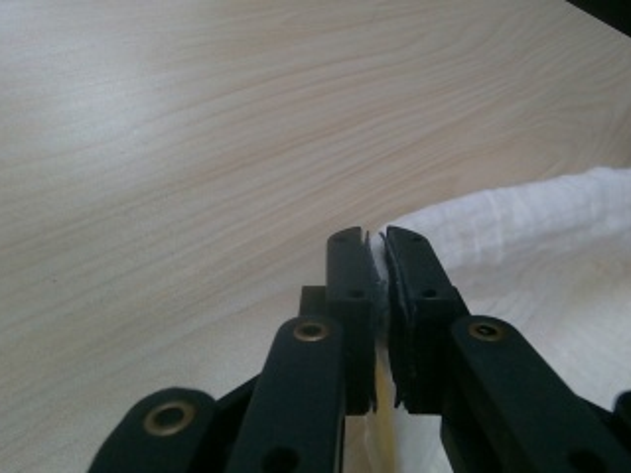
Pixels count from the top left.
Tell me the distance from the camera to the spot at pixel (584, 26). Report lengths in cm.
43.3 centimeters.
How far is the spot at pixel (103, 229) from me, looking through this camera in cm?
16.2 centimeters.
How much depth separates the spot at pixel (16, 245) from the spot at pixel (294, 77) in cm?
10.2 centimeters.
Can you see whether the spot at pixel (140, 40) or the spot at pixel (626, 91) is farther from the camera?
The spot at pixel (626, 91).
